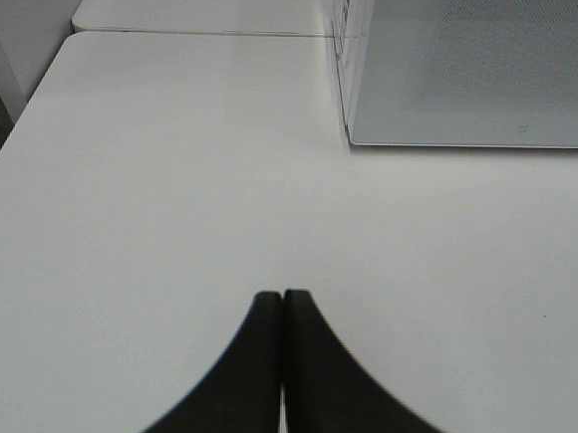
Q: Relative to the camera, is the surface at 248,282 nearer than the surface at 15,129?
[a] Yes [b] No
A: [a]
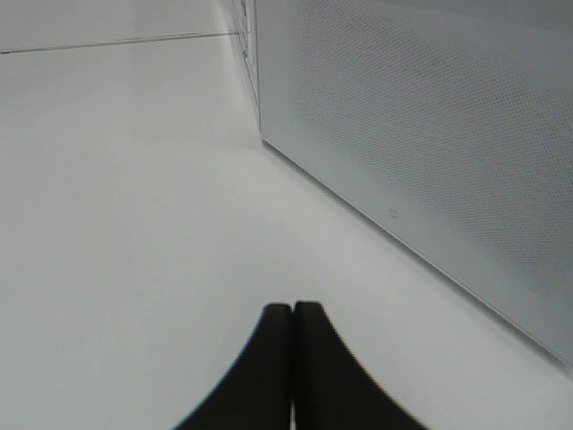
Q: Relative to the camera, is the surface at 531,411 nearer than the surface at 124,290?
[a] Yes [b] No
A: [a]
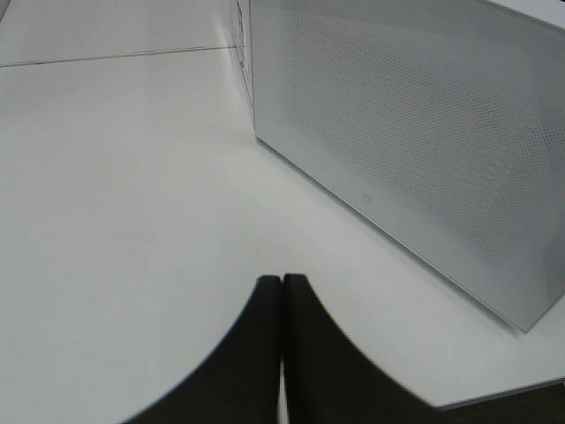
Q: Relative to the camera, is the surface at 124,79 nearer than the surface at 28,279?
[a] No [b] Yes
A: [a]
